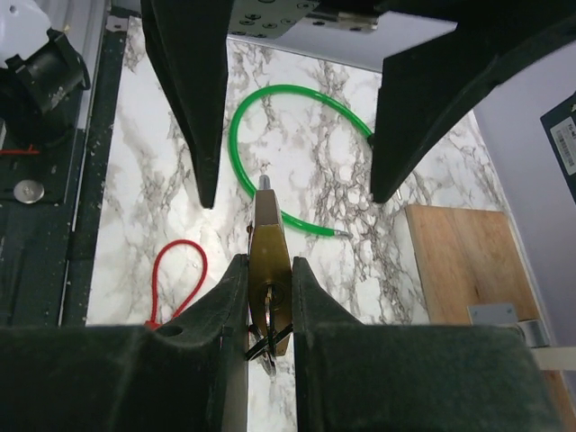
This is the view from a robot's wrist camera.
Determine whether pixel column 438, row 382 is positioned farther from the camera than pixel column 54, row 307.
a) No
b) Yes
a) No
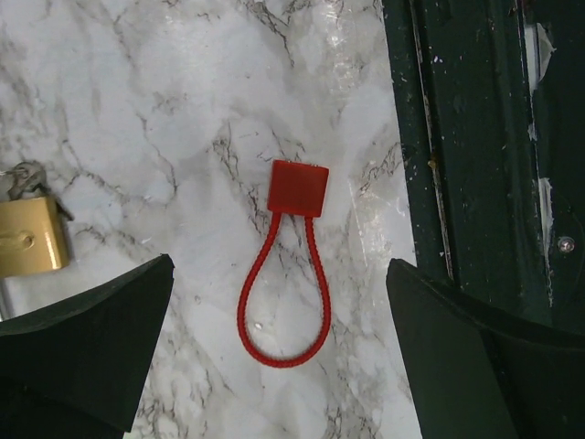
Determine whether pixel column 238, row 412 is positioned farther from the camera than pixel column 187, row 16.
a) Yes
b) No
a) Yes
